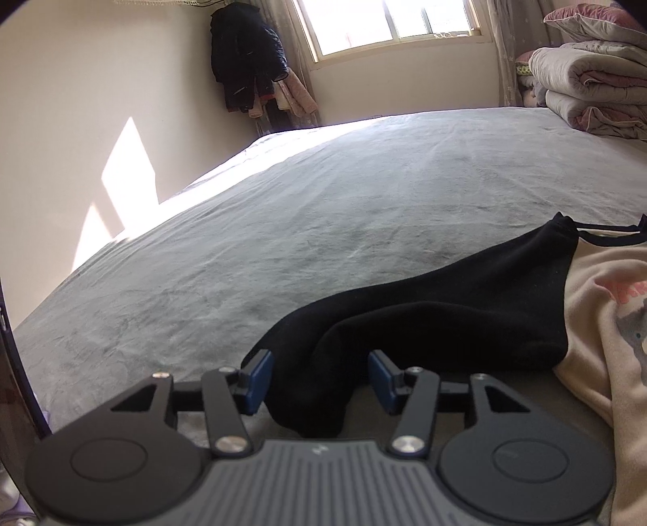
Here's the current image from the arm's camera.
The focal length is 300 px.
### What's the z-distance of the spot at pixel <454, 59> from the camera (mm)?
about 1628 mm

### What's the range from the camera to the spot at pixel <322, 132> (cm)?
about 123.9 cm

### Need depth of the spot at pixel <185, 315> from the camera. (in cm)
about 33.5 cm

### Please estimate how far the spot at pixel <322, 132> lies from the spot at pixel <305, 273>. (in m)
about 1.126 m

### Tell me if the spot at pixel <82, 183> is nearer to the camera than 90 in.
yes

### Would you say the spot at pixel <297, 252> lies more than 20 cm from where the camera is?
yes

